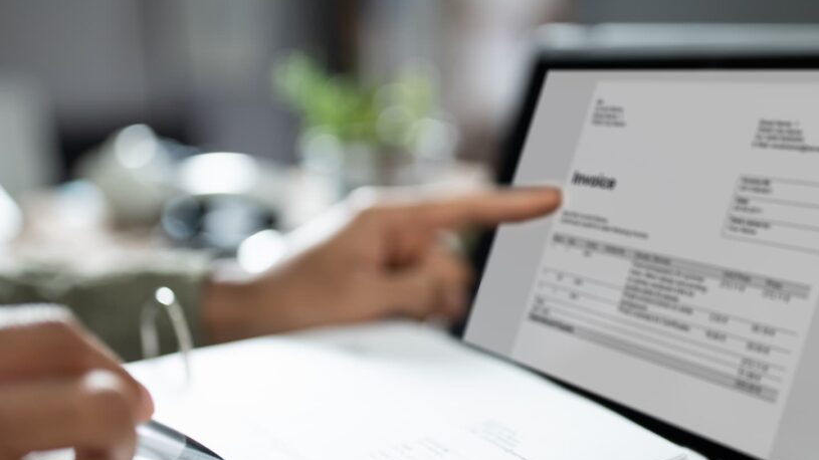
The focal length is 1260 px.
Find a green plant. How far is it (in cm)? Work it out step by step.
Location: (357, 102)
Opposite edges: (274, 84), (427, 119)
Size in pixels = √((427 - 274)² + (119 - 84)²) = 157 px
True size ≈ 15.1 cm
Distance = focal length × true size / size in pixels = 1260 × 15.1 / 157 = 121.2 cm
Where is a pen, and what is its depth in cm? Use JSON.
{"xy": [177, 448], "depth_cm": 43.3}
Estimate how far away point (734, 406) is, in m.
0.458
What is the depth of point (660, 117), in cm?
50.1
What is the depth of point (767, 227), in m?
0.459
